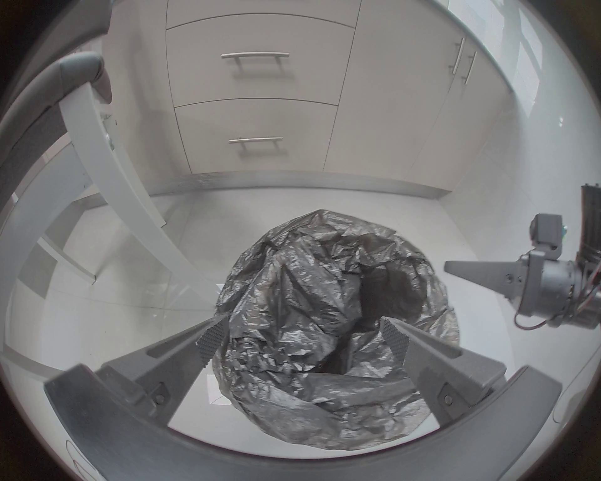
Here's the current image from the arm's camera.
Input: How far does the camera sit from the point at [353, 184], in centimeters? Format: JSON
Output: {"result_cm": 68.7}
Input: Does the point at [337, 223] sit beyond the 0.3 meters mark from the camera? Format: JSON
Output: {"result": false}
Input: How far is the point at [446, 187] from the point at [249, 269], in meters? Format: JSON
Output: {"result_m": 1.035}
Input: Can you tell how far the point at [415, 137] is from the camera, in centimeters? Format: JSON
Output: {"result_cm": 44.6}
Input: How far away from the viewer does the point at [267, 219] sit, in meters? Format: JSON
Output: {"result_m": 0.532}
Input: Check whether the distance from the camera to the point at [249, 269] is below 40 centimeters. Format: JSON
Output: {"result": true}
